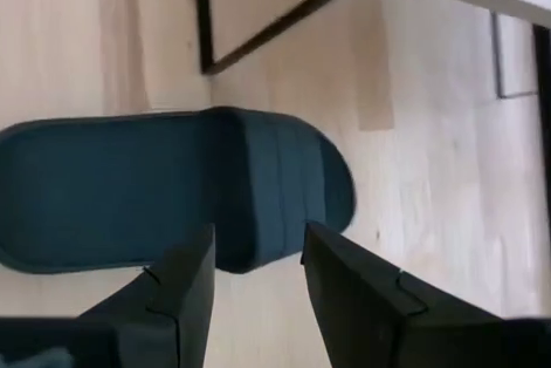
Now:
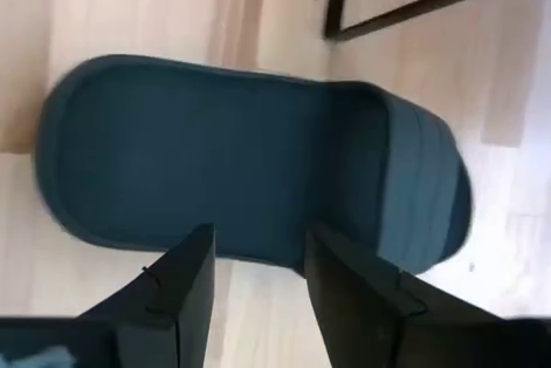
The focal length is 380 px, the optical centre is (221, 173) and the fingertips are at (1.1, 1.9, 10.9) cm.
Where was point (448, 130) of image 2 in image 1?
[310, 127]
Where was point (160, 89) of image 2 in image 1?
[65, 142]
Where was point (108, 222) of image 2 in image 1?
[42, 253]
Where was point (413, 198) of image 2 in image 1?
[281, 187]
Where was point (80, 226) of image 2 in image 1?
[17, 261]
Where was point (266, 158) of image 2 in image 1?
[164, 180]
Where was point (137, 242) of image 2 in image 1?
[73, 264]
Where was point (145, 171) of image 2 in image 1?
[65, 207]
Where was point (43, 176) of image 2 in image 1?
out of view
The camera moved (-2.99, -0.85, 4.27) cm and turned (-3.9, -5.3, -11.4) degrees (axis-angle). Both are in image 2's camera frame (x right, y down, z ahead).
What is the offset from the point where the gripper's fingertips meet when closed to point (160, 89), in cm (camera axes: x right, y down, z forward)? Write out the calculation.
Same point in image 1: (65, 142)
Lens distortion: small
Corrected for the turn = (65, 142) rotated by (3.9, 5.3, 11.4) degrees = (115, 91)
Disparity in x = 115 - 160 = -45 px
Pixels from centre = 115 - 221 = -106 px
Depth = (focal length × move right - pixels from centre × move ahead) / disparity = (380 × (-2.99) - (-106) × 4.27) / (-45) = (-1136.2 - (-452.62)) / (-45) = -683.58 / (-45) = 15.2 cm
Right of the camera = (x - centre x) × depth / focal length = (160 - 221) × 15.2 / 380 = -2.4 cm
Down from the camera = (y - centre y) × depth / focal length = (89 - 173) × 15.2 / 380 = -3.4 cm
Offset = (right, down, depth) - fingertips = (-2.4, -3.4, 15.2) - (1.1, 1.9, 10.9) = (-3.5, -5.3, 4.3) cm
Between the fingers? no
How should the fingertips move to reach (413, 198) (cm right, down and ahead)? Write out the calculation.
Same point in image 1: (281, 187)
Lens distortion: small
Corrected for the turn = (281, 187) rotated by (3.9, 5.3, 11.4) degrees = (316, 177)
Disparity in x = 316 - 413 = -97 px
Pixels from centre = 316 - 221 = 95 px
Depth = (focal length × move right - pixels from centre × move ahead) / disparity = (380 × (-2.99) - 95 × 4.27) / (-97) = (-1136.2 - 405.65) / (-97) = -1541.85 / (-97) = 15.9 cm
Right of the camera = (x - centre x) × depth / focal length = (413 - 221) × 15.9 / 380 = 8.0 cm
Down from the camera = (y - centre y) × depth / focal length = (198 - 173) × 15.9 / 380 = 1.0 cm
Offset = (right, down, depth) - fingertips = (8.0, 1.0, 15.9) - (1.1, 1.9, 10.9) = (6.9, -0.9, 5.0) cm
Between the fingers? no
